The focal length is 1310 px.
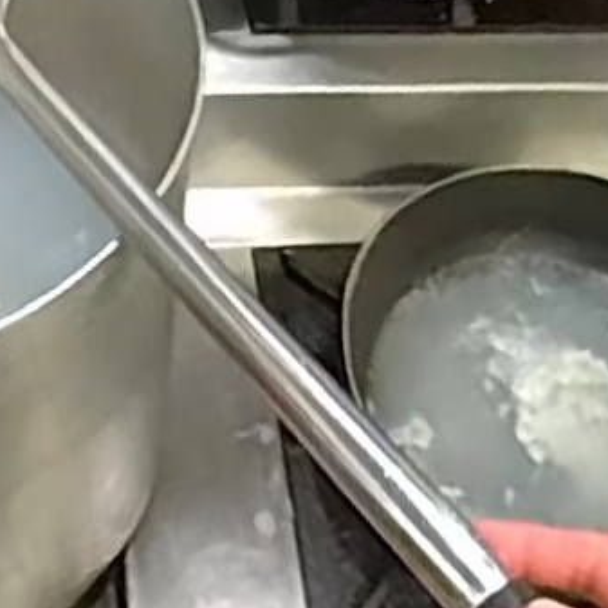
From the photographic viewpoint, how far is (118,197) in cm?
48.1

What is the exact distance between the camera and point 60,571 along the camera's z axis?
2.182 feet

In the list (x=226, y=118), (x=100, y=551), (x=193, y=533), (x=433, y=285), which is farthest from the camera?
(x=226, y=118)

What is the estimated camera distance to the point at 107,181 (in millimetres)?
486

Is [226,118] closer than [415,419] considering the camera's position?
No

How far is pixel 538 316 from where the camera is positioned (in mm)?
879

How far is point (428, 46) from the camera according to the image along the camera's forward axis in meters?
0.911

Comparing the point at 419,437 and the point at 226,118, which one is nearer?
the point at 419,437

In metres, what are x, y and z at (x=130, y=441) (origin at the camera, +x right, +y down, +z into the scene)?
(-0.089, 0.070, 0.677)

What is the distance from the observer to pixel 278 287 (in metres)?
0.900

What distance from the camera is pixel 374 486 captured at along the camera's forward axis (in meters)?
0.419

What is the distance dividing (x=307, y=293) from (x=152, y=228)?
42.7 centimetres

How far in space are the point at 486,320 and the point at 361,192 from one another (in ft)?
0.496

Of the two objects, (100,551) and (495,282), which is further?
(495,282)

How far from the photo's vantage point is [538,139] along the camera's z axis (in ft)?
3.371

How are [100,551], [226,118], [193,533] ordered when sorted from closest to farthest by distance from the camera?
[100,551], [193,533], [226,118]

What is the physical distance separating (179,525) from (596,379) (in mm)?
280

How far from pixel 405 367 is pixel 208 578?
180 millimetres

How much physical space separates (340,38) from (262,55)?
5.6cm

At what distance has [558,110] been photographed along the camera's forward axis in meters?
1.029

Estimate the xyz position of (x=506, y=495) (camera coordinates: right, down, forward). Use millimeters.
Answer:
(119, 112, 800)

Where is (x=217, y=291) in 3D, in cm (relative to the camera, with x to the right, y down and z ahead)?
(-3.0, -0.4, 45.6)

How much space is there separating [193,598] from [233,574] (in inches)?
1.06
